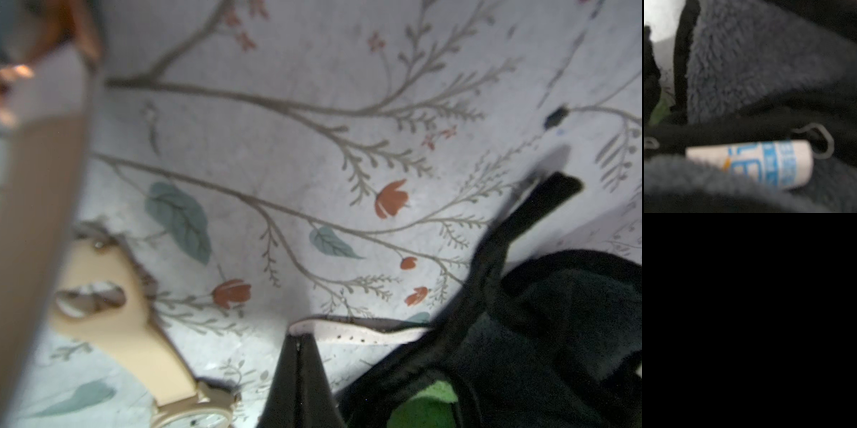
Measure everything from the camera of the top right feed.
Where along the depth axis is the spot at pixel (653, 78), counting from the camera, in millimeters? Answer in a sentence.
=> The camera is 95 millimeters from the spot at pixel (653, 78).
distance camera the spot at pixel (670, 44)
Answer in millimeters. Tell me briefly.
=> 93 millimeters or so.
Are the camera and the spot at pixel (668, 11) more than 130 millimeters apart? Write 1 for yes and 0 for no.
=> 0
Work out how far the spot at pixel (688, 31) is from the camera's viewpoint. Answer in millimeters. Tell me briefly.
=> 88 millimeters.
